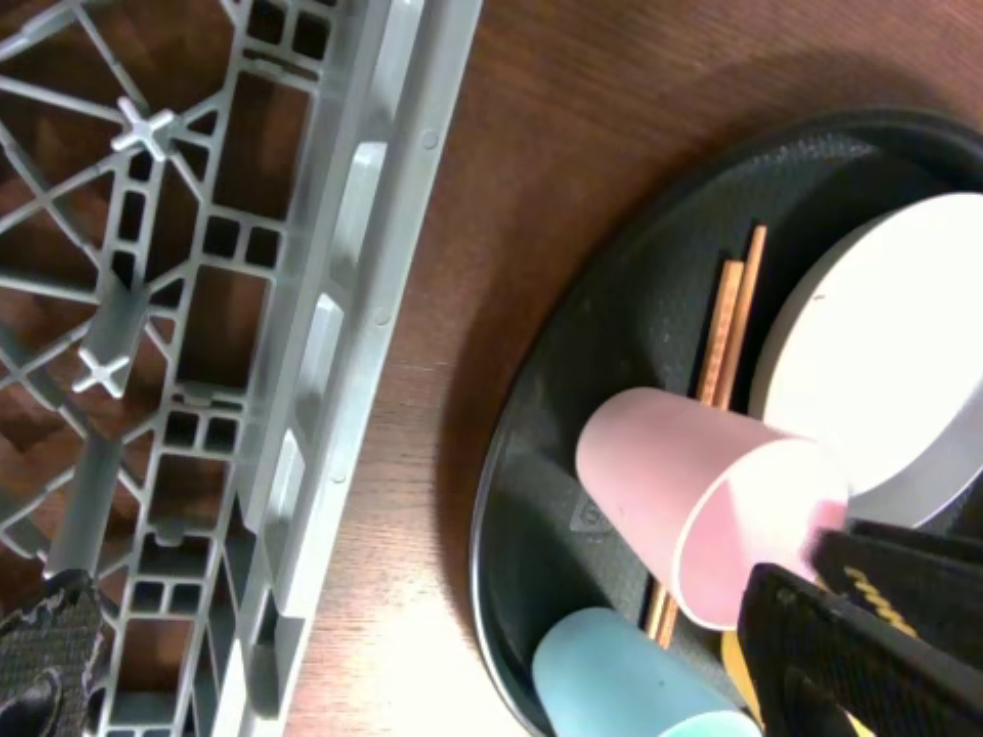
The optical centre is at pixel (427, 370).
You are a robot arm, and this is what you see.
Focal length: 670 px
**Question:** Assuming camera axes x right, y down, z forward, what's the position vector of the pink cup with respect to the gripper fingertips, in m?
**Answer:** (0.107, 0.011, 0.145)

